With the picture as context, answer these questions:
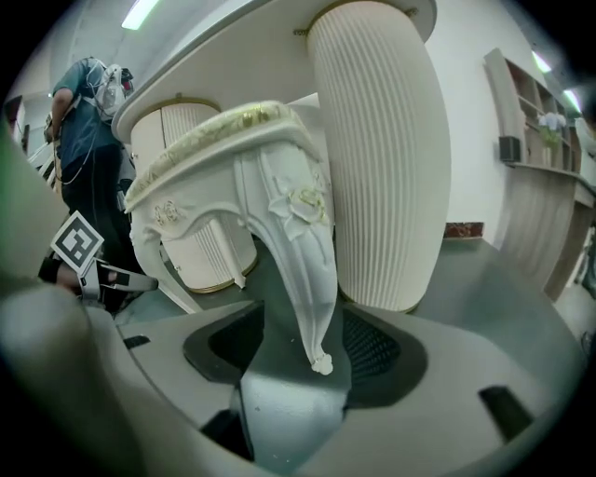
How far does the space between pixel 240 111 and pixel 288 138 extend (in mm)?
44

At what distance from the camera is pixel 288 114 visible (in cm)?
7.8

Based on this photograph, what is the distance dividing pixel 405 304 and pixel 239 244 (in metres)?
0.515

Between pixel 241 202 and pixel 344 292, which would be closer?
pixel 241 202

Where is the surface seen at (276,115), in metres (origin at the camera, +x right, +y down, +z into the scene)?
(-0.015, -0.080, 0.075)

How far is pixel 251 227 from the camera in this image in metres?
0.106

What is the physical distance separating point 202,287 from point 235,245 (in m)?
0.244

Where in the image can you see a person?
(88, 140)

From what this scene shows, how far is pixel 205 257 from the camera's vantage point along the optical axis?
43.7cm

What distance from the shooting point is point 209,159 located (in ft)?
0.296

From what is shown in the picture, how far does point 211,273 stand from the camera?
464 mm

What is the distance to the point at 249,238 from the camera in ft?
1.622

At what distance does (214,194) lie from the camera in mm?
107

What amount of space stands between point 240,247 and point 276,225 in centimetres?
41.9

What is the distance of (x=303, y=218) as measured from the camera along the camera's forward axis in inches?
3.64

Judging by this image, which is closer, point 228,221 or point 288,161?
point 288,161

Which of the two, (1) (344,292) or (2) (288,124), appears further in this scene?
(1) (344,292)

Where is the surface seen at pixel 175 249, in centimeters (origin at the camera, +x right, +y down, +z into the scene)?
(-44.2, 4.6, 40.5)
